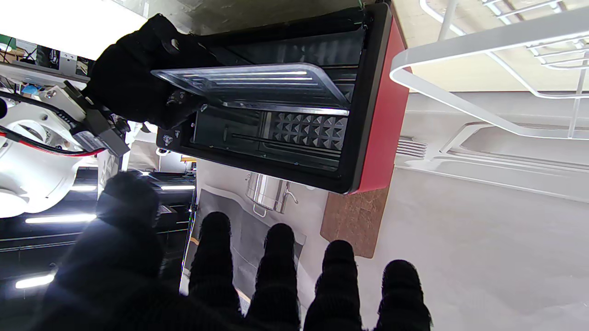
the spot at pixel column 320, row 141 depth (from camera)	0.43 meters
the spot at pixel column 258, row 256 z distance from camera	0.81 meters
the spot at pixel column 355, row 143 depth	0.22 meters
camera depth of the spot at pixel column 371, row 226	0.57 meters
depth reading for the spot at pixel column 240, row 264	0.88 meters
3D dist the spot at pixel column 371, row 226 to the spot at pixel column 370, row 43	0.45 meters
